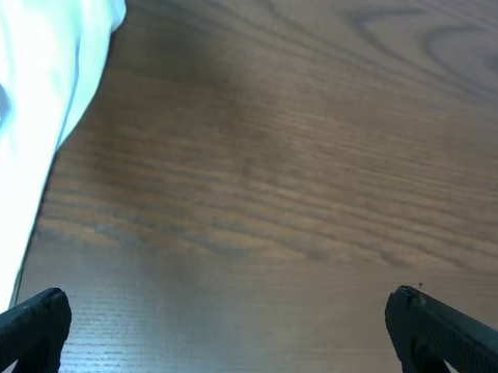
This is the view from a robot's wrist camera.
Measured from the camera, the cloth at pixel (x=0, y=66) is 22.0cm away.
For the fingers to line up with the cloth at pixel (x=0, y=66), the hand should shift 15.2cm to the left.
In gripper coordinates, the vertical delta from the gripper's pointing axis to the cloth at pixel (x=0, y=66) is 4.7cm up.
